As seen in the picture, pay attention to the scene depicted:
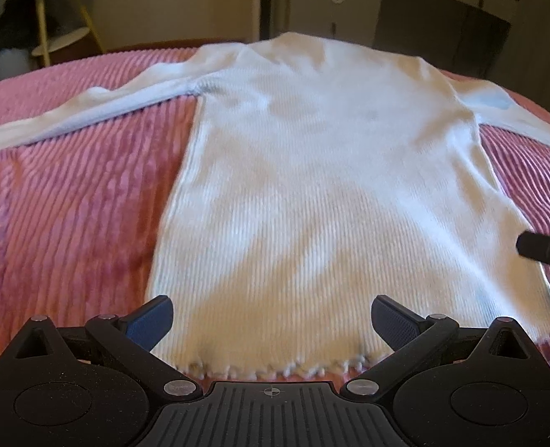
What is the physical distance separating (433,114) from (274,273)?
33.3 cm

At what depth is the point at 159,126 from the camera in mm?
330

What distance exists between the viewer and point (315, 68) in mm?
427

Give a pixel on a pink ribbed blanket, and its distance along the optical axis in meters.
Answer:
(75, 214), 0.254 meters

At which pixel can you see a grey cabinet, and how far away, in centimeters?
[332, 10], 109.3 centimeters

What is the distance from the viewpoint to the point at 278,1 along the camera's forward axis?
1241mm

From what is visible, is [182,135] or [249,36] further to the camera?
[249,36]

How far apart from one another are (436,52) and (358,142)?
6.032 ft

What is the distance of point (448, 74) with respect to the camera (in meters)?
0.506

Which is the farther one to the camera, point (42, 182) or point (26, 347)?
point (42, 182)

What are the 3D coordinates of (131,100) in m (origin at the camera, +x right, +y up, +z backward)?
(-0.179, 0.154, -0.340)

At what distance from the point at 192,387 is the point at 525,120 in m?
0.641

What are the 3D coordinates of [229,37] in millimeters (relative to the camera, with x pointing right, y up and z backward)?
(-265, 1104, -1602)

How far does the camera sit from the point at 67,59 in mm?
1299

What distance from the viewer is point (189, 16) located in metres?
1.465

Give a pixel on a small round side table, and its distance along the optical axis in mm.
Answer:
(54, 10), 1189 mm

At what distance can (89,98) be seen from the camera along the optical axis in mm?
346

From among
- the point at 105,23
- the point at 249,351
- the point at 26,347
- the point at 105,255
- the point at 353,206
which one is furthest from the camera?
the point at 105,23

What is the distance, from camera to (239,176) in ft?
0.927
